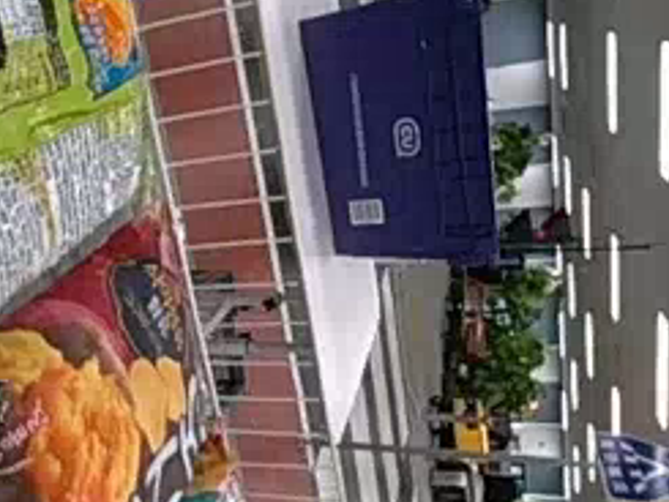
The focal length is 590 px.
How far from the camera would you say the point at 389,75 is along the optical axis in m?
1.116

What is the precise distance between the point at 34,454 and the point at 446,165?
3.412 feet

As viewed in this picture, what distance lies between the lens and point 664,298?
244.39 inches

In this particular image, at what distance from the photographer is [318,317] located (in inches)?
45.72

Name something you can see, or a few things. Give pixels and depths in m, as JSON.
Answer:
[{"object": "brown bag", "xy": [86, 443], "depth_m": 0.213}]

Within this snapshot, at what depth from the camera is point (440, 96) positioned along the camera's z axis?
3.633 ft

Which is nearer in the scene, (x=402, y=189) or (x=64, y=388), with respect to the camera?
(x=64, y=388)

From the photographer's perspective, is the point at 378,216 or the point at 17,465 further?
the point at 378,216

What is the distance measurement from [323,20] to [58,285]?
0.979 metres

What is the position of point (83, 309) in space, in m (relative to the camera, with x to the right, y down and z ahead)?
(-0.109, 0.026, 0.244)

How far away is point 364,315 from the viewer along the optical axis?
5.064ft

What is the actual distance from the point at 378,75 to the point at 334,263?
0.402m

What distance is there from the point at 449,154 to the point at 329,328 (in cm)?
42.0

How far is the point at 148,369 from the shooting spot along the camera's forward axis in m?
0.272

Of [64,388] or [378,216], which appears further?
[378,216]

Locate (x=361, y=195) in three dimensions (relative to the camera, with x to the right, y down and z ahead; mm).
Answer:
(51, -115, 1227)

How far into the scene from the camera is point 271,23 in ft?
3.235

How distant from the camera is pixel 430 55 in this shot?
108.4cm
